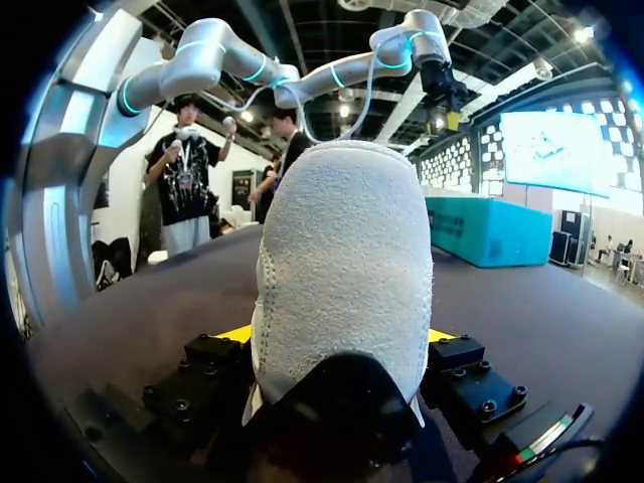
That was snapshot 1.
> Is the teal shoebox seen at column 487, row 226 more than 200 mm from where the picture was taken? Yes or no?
yes
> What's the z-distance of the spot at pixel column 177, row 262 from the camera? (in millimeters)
About 323 mm.
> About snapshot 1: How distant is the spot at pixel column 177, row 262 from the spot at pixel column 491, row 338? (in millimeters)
~485 mm
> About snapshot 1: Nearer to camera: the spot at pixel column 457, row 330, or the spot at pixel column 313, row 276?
The spot at pixel column 313, row 276, it seems.
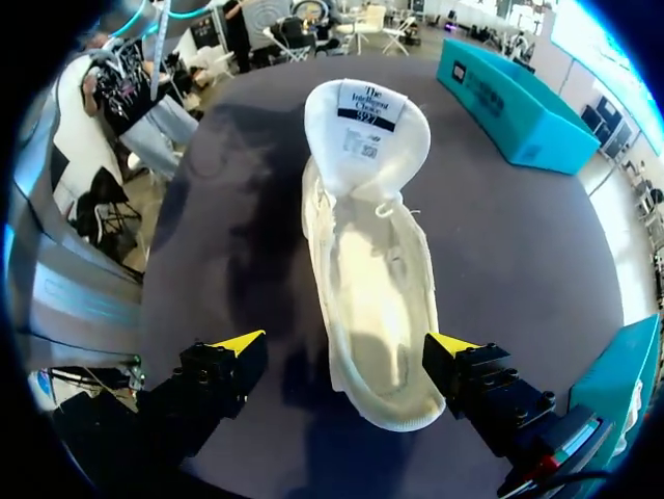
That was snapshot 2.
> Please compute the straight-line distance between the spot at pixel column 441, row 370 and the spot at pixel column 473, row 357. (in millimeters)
Looks like 20 mm.
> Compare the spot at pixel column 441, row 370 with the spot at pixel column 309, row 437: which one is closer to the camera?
That would be the spot at pixel column 441, row 370.
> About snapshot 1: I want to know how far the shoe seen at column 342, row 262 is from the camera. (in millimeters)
Close to 60 mm.
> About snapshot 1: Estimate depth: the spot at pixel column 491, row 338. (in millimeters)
Maybe 144 mm.
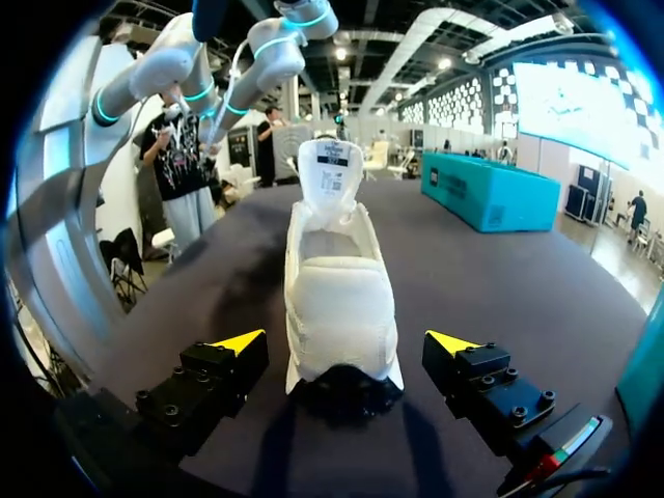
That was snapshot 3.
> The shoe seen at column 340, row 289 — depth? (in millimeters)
93 mm or so.
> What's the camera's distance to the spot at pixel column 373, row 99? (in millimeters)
Looks like 6119 mm.
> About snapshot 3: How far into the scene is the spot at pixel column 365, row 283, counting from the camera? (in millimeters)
93 mm from the camera.
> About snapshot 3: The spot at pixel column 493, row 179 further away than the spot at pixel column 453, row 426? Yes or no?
yes
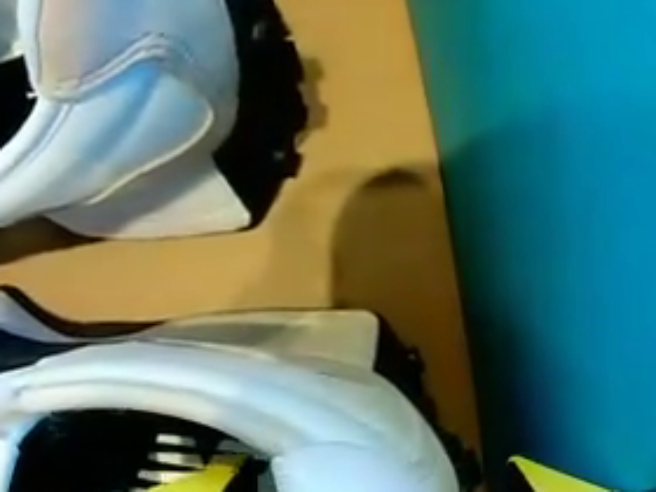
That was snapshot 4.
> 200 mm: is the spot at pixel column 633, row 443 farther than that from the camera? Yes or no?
no
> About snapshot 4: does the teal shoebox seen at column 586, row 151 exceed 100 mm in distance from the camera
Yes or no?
no
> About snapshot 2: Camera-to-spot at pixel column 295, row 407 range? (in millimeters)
181 mm or so.
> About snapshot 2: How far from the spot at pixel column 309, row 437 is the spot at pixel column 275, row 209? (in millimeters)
Close to 271 mm.
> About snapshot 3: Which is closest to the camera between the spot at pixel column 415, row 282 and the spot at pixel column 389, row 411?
That would be the spot at pixel column 389, row 411.
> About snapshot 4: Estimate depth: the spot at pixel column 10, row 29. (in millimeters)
It's roughly 136 mm from the lens.
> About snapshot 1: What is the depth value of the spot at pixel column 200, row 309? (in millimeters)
About 184 mm.
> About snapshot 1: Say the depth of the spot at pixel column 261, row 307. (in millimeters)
The depth is 64 mm.
